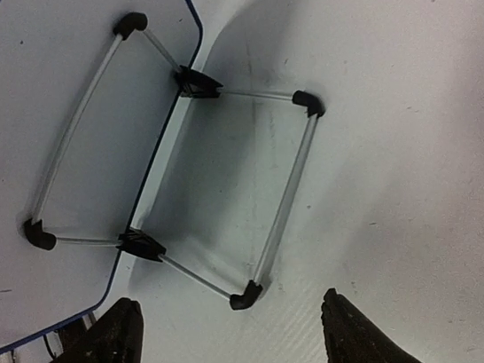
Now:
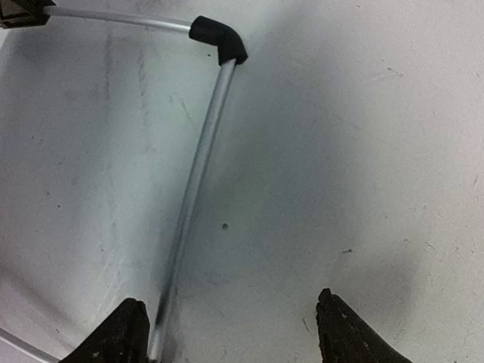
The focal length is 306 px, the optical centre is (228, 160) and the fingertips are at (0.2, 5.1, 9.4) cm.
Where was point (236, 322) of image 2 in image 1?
[308, 261]
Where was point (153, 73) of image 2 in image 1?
[278, 123]
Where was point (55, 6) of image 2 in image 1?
[223, 87]
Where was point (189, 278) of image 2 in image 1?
[288, 235]
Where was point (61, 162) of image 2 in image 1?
[226, 174]
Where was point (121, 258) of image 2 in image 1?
[256, 225]
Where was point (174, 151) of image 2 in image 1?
[286, 166]
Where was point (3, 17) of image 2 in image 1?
[193, 92]
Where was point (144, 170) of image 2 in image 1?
[271, 177]
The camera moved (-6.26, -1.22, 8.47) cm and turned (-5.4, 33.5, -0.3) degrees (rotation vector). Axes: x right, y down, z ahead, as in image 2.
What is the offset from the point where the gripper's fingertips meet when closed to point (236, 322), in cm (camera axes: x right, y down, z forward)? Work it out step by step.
Match in image 1: (308, 261)
Lens distortion: too large to triangulate
Depth by eye ≈ 9.9 cm
Right of the camera ≈ 0.3 cm
Down from the camera ≈ 5.8 cm
Offset = (right, down, depth) - fingertips = (0.3, 5.8, 9.9) - (0.2, 5.1, 9.4) = (0.1, 0.7, 0.5) cm
Is that point where the fingertips would close? yes
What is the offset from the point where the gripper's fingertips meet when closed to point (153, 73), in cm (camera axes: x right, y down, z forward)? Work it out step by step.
Match in image 1: (278, 123)
Lens distortion: small
With the camera's turn undone = (278, 123) rotated by (5.4, -33.5, 0.3) degrees = (90, 88)
Disparity in x = 90 - 153 = -63 px
Pixels from centre = 90 - 228 = -138 px
Depth = (focal length × move right - pixels from centre × move ahead) / disparity = (306 × (-6.26) - (-138) × 8.47) / (-63) = (-1915.56 - (-1168.86)) / (-63) = -746.7 / (-63) = 11.9 cm
Right of the camera ≈ -3.1 cm
Down from the camera ≈ -3.6 cm
Offset = (right, down, depth) - fingertips = (-3.1, -3.6, 11.9) - (0.2, 5.1, 9.4) = (-3.3, -8.7, 2.5) cm
Is that point where the fingertips would close? no
